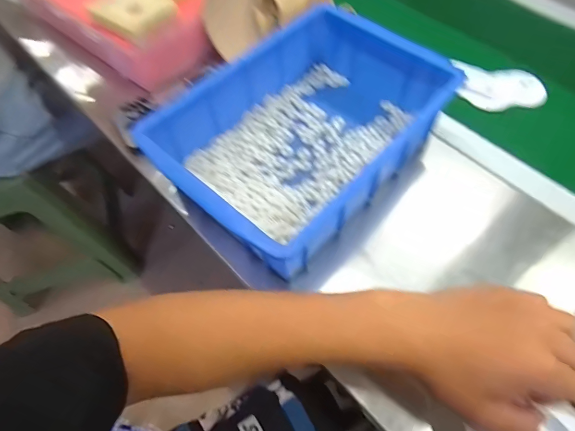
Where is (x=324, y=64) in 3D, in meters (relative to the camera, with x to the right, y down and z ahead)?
(0.052, -0.208, 0.506)

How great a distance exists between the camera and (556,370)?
0.692ft

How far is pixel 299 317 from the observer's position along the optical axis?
0.28m

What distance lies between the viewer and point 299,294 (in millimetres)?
283

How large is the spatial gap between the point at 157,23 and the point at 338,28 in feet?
0.73

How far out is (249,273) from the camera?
0.38 meters

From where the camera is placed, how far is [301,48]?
1.546 ft

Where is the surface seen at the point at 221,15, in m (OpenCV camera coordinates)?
(-0.087, -0.266, 0.499)

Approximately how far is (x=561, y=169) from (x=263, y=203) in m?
0.44

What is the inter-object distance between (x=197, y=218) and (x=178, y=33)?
26.1cm

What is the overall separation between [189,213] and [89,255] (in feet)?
2.74

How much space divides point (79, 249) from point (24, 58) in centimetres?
53.3

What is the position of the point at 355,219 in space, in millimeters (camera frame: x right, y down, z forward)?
(76, 5, 400)

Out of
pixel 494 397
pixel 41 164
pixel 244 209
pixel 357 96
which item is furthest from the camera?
pixel 41 164

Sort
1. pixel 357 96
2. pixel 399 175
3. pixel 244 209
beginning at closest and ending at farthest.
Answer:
1. pixel 244 209
2. pixel 399 175
3. pixel 357 96

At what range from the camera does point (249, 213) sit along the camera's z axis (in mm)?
379

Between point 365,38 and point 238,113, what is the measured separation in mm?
178

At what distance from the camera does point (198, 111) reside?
39.1 cm

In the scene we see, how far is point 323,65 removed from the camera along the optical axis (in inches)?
19.93

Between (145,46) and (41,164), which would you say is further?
(41,164)

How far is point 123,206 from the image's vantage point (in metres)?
1.36

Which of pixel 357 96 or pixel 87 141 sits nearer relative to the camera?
pixel 357 96

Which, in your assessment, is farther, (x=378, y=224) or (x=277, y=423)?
(x=378, y=224)
